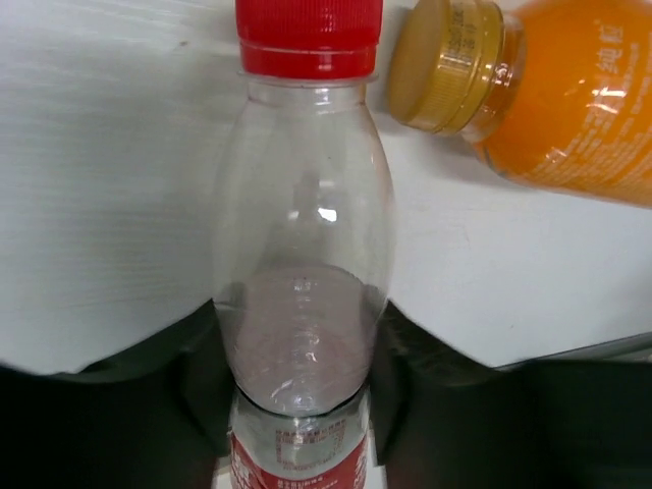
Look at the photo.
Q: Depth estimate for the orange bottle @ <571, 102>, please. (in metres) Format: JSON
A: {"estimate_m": 0.112}
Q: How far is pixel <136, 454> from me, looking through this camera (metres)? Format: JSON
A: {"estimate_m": 0.063}
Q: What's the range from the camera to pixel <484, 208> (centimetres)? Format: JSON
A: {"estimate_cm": 20.0}
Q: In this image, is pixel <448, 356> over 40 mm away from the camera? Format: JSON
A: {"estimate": true}
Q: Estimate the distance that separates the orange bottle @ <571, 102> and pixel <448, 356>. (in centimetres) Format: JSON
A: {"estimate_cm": 8.3}
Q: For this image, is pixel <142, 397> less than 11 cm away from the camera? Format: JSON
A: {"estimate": true}
